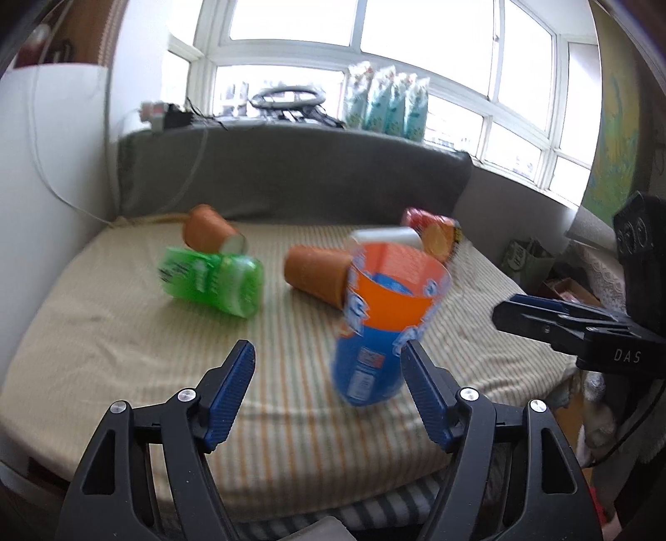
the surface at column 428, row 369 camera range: 89 millimetres.
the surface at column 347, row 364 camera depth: 170 millimetres.
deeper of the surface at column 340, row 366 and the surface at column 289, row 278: The surface at column 289, row 278.
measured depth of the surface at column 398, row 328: 140 millimetres.
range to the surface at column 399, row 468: 155 millimetres.
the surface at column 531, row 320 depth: 106 millimetres.
